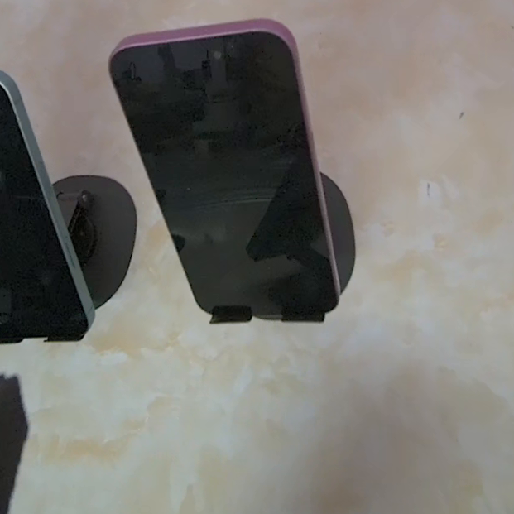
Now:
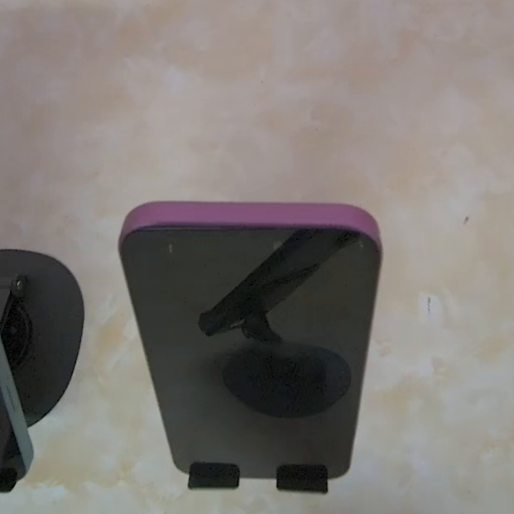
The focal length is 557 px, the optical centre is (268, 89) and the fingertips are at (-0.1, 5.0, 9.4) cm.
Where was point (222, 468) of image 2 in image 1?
[236, 309]
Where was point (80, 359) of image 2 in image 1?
[135, 255]
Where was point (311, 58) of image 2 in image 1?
out of view
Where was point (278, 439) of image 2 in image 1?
[284, 286]
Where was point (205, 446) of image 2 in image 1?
[223, 294]
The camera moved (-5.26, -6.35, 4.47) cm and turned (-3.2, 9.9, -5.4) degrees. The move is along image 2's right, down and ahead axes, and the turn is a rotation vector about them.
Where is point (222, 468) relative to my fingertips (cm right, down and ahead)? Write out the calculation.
Match in image 1: (236, 309)
Lens distortion: small
Corrected for the turn = (236, 309) rotated by (3.2, -9.9, 5.4) degrees = (120, 271)
Shift in y = 271 - 468 = -197 px
Pixels from centre = 271 - 89 = 182 px
Depth = (focal length * move down - pixels from centre * move ahead) / shift = (557 * (-6.35) - 182 * 4.47) / (-197) = (-3536.95 - 813.54) / (-197) = -4350.49 / (-197) = 22.1 cm
Right of the camera: about -1.8 cm
Down from the camera: about 14.1 cm
From the fingertips = (right, down, depth) - fingertips = (-1.8, 14.1, 22.1) - (-0.1, 5.0, 9.4) = (-1.7, 9.1, 12.7) cm
Would the fingertips close on that exact spot? no
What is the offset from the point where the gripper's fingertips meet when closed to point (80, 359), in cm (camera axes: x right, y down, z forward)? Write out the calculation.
Match in image 1: (135, 255)
Lens distortion: small
Corrected for the turn = (135, 255) rotated by (3.2, -9.9, 5.4) degrees = (16, 212)
Shift in y = 212 - 359 = -147 px
Pixels from centre = 212 - 89 = 123 px
Depth = (focal length * move down - pixels from centre * move ahead) / shift = (557 * (-6.35) - 123 * 4.47) / (-147) = (-3536.95 - 549.81) / (-147) = -4086.76 / (-147) = 27.8 cm
Right of the camera: about -9.4 cm
Down from the camera: about 12.7 cm
From the fingertips = (right, down, depth) - fingertips = (-9.4, 12.7, 27.8) - (-0.1, 5.0, 9.4) = (-9.3, 7.7, 18.4) cm
Would the fingertips close on that exact spot? no
